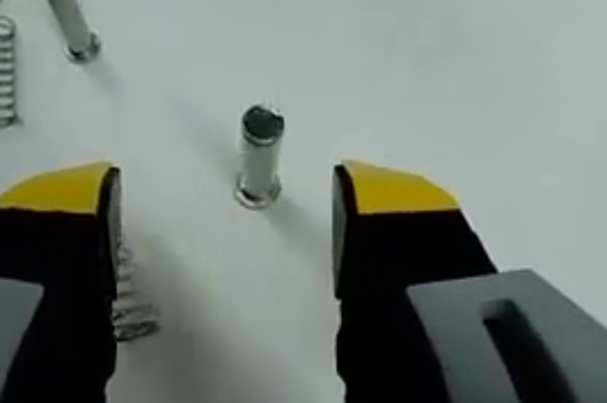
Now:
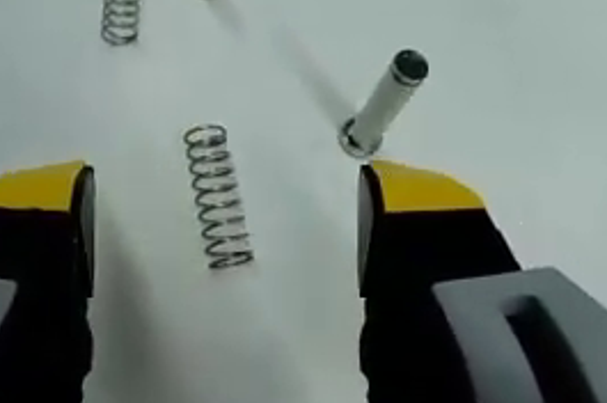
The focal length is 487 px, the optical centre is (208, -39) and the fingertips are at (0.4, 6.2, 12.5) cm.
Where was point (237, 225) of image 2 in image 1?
[131, 298]
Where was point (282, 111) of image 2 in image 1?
[168, 171]
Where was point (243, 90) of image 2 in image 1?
[128, 155]
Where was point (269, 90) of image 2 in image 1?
[152, 152]
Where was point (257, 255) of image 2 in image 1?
[162, 322]
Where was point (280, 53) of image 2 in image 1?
[160, 111]
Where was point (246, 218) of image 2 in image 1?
[140, 290]
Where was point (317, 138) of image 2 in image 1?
[205, 199]
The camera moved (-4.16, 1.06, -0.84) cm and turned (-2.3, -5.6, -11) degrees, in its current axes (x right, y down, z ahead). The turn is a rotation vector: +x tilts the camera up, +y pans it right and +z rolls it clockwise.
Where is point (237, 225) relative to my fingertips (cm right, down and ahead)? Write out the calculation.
Match in image 1: (131, 298)
Lens distortion: too large to triangulate
Depth by eye ≈ 15.0 cm
Right of the camera ≈ 1.0 cm
Down from the camera ≈ 9.1 cm
From the fingertips = (right, down, depth) - fingertips = (1.0, 9.1, 15.0) - (0.4, 6.2, 12.5) = (0.6, 2.9, 2.5) cm
Between the fingers? no
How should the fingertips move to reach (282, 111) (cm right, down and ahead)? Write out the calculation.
Match in image 1: (168, 171)
Lens distortion: too large to triangulate
Depth by eye ≈ 18.2 cm
Right of the camera ≈ 2.9 cm
Down from the camera ≈ 5.9 cm
From the fingertips = (right, down, depth) - fingertips = (2.9, 5.9, 18.2) - (0.4, 6.2, 12.5) = (2.5, -0.3, 5.7) cm
Between the fingers? no
